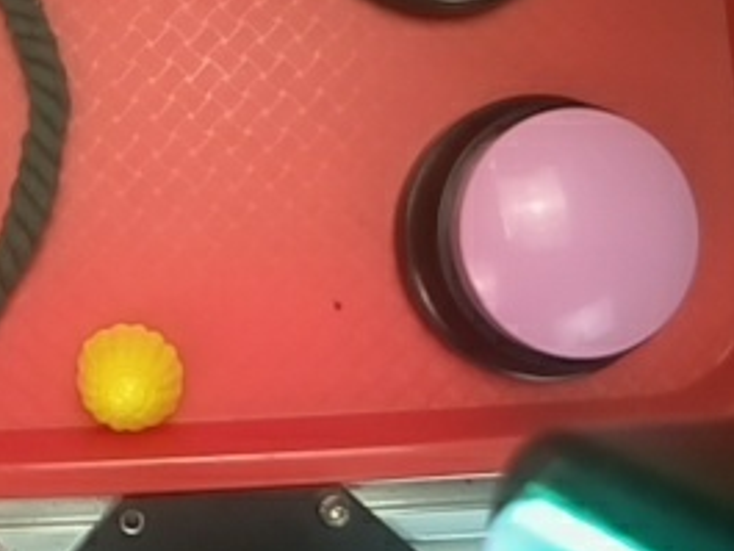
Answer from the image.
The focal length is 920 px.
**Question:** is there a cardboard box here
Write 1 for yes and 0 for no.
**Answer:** 0

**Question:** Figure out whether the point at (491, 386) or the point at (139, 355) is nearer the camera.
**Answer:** point at (139, 355)

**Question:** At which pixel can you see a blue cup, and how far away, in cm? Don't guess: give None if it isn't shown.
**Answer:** None

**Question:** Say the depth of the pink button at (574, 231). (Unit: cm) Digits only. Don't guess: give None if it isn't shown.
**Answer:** 26.9

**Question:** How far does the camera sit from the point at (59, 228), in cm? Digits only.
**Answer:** 27.3

